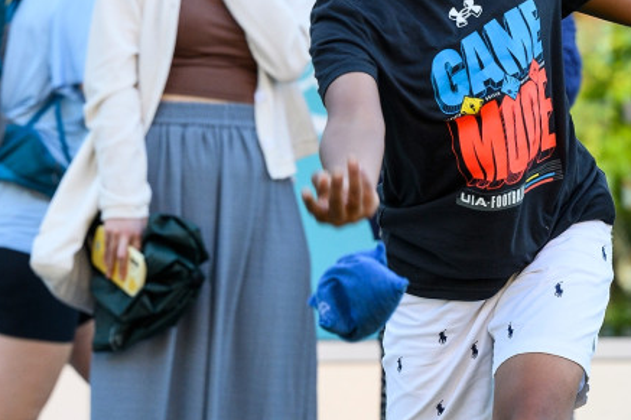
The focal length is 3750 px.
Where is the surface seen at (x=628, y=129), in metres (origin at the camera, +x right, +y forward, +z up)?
(1.20, 14.33, 0.31)

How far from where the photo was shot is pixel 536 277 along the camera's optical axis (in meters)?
7.69

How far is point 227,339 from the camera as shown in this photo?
980 centimetres

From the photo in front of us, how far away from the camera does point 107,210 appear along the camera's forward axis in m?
9.41

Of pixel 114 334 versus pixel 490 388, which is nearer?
pixel 490 388

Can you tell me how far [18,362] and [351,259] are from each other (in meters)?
2.09

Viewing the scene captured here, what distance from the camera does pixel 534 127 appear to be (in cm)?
752

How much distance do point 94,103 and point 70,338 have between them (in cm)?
111

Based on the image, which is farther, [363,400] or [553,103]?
[363,400]

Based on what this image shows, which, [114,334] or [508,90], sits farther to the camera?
[114,334]

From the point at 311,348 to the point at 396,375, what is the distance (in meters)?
1.88

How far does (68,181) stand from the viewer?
9675 mm

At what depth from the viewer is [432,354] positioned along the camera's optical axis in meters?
7.92

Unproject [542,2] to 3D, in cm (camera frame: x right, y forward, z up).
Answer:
(46, 767, 43)

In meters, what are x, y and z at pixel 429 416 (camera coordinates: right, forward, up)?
(0.24, 7.88, -0.43)

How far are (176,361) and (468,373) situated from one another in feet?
6.79

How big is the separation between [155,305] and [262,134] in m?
0.67

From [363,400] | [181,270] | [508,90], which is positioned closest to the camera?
[508,90]

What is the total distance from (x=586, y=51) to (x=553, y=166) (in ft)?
21.9

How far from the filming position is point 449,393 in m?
7.87

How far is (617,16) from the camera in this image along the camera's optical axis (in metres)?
8.03

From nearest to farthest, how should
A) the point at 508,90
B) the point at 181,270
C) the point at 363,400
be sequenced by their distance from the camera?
the point at 508,90 < the point at 181,270 < the point at 363,400

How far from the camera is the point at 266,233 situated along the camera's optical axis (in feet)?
32.3
